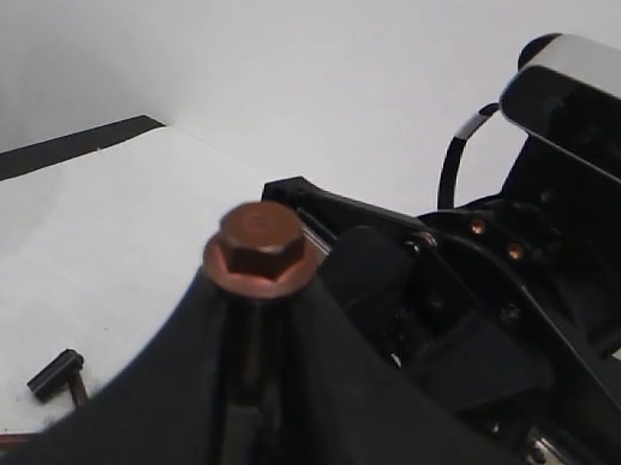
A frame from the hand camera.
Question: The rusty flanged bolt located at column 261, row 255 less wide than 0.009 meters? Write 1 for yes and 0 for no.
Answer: 0

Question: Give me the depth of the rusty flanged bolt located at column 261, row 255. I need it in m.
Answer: 0.10

